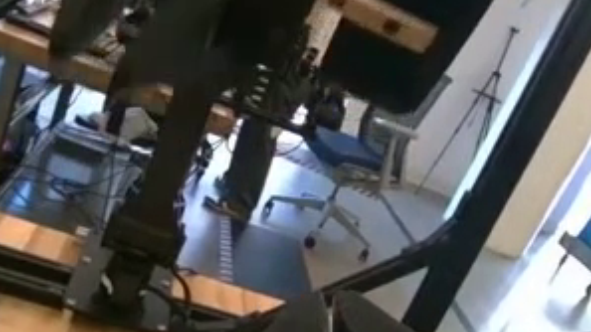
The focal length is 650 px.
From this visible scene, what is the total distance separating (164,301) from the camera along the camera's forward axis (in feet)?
2.457

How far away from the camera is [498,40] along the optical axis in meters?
4.463

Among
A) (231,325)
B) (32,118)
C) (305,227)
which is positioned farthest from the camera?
(305,227)

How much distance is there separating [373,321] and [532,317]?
3.918m

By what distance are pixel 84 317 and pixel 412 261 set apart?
39.0 cm

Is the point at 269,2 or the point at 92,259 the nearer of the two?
the point at 269,2

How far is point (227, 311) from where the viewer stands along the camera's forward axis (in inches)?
32.96

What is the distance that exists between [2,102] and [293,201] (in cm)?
198.6

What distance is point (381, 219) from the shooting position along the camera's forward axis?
420.1 centimetres

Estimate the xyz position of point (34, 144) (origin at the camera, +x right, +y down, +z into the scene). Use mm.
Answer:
(-1081, -89, 2643)

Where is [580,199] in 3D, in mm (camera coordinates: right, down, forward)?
(1943, 238, 4460)

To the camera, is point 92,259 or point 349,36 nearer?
point 349,36

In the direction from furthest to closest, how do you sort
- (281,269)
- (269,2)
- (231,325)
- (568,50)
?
1. (281,269)
2. (231,325)
3. (568,50)
4. (269,2)

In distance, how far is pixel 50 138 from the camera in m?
2.700

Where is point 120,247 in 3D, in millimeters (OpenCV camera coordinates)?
(-200, 94, 726)

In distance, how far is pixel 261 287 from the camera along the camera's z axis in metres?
2.751

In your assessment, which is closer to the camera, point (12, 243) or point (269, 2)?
point (269, 2)

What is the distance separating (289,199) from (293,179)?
0.958 feet

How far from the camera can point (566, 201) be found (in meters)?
4.469

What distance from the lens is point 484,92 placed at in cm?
455.8

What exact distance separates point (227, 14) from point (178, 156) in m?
0.494

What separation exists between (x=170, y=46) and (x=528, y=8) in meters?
4.600

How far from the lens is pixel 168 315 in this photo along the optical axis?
0.749m
